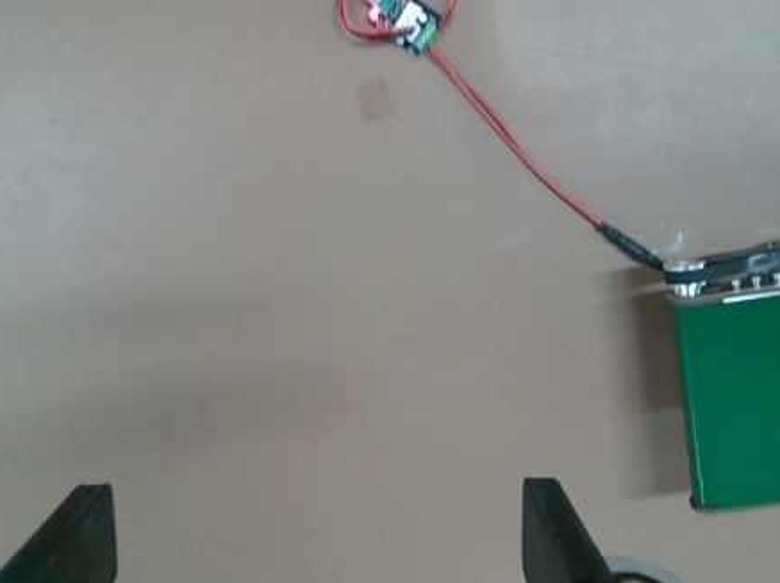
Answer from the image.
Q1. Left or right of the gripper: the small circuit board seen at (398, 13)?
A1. Right

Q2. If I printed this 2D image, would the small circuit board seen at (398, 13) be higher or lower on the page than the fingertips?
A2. Higher

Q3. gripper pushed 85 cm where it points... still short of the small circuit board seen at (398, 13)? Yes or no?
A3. No

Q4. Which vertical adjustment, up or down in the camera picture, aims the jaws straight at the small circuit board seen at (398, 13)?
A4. Up

